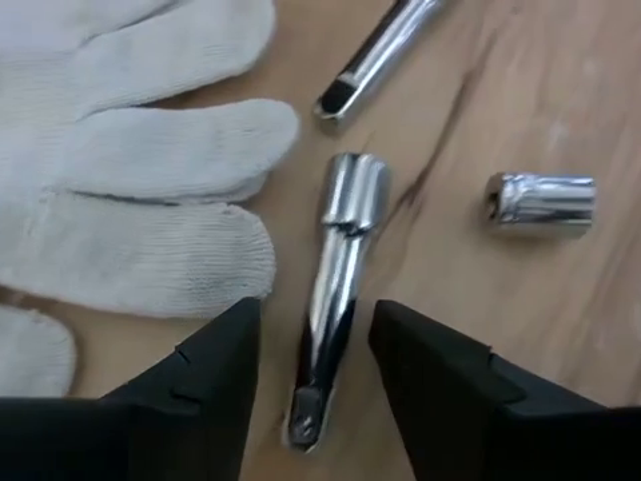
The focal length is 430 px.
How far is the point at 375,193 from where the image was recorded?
102 millimetres

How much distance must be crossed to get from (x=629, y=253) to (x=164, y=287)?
10.5 cm

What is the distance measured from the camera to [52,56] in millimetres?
107

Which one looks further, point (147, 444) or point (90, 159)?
point (90, 159)

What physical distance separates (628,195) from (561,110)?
25 mm

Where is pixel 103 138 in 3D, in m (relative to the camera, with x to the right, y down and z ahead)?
(-0.053, -0.025, 0.102)

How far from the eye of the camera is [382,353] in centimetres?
9.8

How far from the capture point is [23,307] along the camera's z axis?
100 millimetres

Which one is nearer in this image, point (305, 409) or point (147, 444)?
point (147, 444)

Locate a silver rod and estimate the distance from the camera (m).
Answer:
[378, 55], 0.112 m

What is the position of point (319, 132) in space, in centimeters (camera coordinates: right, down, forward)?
(0.0, -2.7, 11.0)

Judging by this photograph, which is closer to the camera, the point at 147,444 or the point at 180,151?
the point at 147,444

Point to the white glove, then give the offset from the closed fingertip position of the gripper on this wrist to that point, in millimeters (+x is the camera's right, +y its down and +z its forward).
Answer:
(52,175), offset (-66, -36, -10)

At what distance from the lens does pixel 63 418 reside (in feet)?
0.107

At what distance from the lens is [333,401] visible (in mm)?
95

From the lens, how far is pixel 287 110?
10.4 centimetres

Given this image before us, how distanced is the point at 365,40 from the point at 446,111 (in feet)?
0.092

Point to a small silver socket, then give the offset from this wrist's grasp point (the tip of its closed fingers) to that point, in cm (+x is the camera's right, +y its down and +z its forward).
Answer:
[538, 201], offset (4.8, -2.9, -1.0)

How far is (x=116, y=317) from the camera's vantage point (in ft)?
0.322
